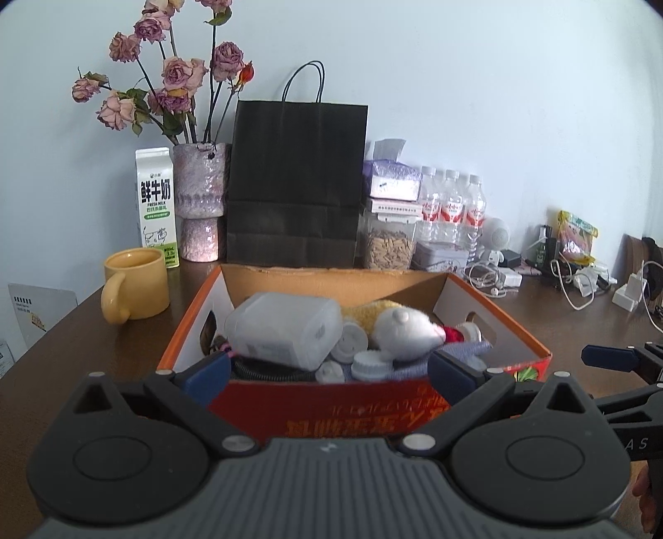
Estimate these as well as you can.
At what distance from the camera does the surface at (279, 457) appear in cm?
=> 5.4
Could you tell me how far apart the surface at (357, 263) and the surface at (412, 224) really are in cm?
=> 13.7
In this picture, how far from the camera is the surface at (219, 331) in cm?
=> 33.3
